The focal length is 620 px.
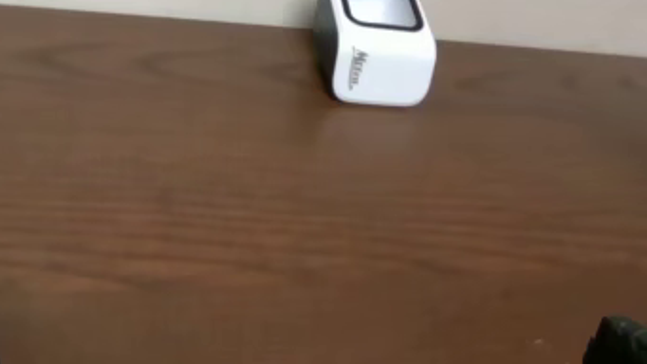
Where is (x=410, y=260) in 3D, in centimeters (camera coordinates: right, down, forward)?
(5.2, 4.7, 38.3)

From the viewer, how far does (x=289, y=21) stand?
0.622 m

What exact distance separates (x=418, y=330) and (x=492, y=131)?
0.258 meters

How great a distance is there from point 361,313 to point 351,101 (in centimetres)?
22.5

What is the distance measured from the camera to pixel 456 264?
390mm

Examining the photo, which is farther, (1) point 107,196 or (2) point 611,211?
(2) point 611,211

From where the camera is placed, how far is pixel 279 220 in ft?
1.261

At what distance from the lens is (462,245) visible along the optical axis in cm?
40.7

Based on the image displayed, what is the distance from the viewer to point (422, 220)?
418 millimetres

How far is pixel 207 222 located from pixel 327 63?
8.57 inches

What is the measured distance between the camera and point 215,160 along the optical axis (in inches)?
16.54

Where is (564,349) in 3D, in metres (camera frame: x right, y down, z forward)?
(0.132, 0.092, 0.354)

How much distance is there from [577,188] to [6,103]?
0.434 metres

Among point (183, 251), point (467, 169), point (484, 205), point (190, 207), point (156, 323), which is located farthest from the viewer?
point (467, 169)

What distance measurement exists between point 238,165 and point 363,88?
0.143 m

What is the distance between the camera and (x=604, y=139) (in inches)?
22.81

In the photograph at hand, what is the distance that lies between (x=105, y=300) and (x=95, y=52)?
0.888 ft

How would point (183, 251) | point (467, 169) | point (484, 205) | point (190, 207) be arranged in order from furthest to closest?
point (467, 169), point (484, 205), point (190, 207), point (183, 251)

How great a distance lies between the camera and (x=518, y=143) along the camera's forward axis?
0.539m

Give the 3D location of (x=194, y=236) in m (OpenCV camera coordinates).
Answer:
(-0.075, 0.031, 0.356)

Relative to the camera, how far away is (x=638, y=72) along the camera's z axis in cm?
75.2

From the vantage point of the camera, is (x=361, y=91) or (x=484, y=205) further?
(x=361, y=91)

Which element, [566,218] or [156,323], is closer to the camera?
[156,323]
